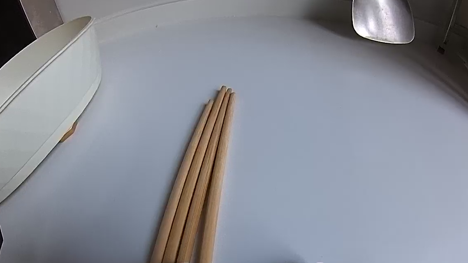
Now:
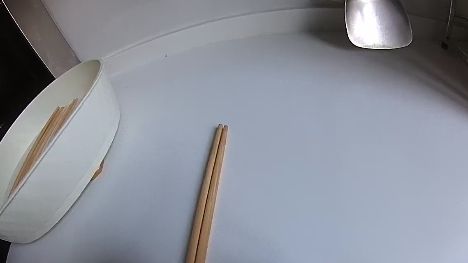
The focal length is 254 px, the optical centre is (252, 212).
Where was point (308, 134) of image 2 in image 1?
[318, 108]
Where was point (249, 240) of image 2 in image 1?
[257, 213]
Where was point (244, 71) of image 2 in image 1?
[243, 44]
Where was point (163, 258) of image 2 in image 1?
[144, 232]
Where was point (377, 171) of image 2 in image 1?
[392, 152]
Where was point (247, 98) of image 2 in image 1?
[248, 68]
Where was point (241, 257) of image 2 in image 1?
[247, 233]
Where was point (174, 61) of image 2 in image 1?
[165, 30]
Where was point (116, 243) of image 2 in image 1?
[84, 213]
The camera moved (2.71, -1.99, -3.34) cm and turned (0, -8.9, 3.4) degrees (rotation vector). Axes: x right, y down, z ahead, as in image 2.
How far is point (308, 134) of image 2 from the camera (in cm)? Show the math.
Match in image 1: (318, 108)
Lens distortion: too large to triangulate
Depth: about 21.0 cm
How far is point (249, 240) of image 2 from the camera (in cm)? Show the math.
Match in image 1: (257, 213)
Lens distortion: small
Without the rotation = (257, 213) rotated by (0, 8.9, -3.4) degrees = (297, 212)
Disparity in x = 297 - 249 = 48 px
Pixels from centre = 297 - 252 = 45 px
Depth = (focal length * move right - pixels from centre * move ahead) / disparity = (254 * 2.71 - 45 * (-3.34)) / 48 = (688.34 - (-150.3)) / 48 = 838.64 / 48 = 17.5 cm
